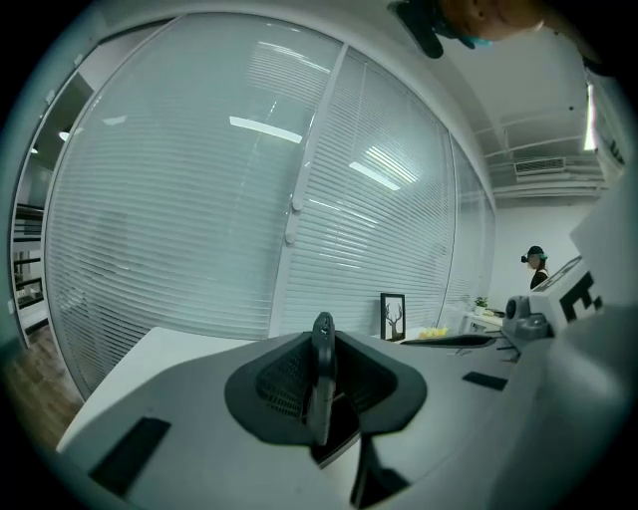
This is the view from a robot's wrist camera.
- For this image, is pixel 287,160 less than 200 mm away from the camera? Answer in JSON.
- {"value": false}
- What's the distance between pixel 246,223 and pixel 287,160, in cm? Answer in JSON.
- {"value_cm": 23.8}
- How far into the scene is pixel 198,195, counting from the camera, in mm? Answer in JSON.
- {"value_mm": 340}
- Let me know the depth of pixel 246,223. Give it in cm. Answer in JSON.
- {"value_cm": 40.3}
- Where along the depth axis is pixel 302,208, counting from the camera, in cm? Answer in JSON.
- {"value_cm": 46.4}
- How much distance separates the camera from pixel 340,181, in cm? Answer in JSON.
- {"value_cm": 50.8}
